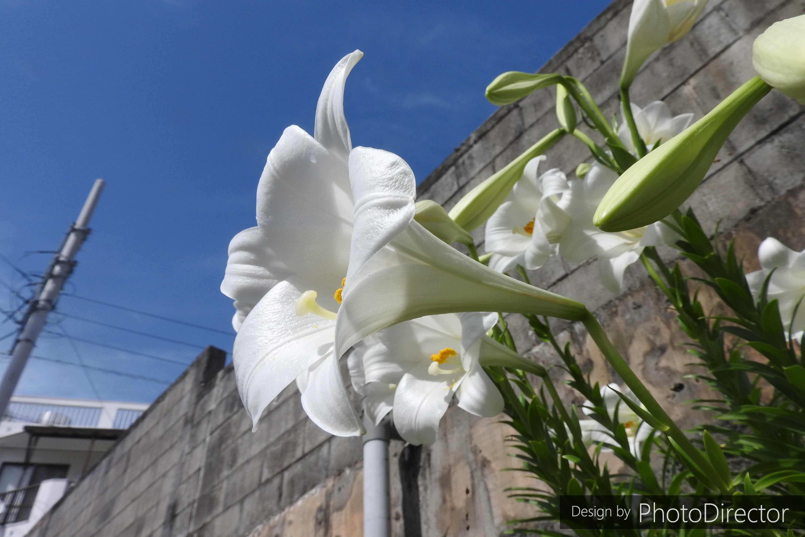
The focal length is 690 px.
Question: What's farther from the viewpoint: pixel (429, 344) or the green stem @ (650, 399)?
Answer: pixel (429, 344)

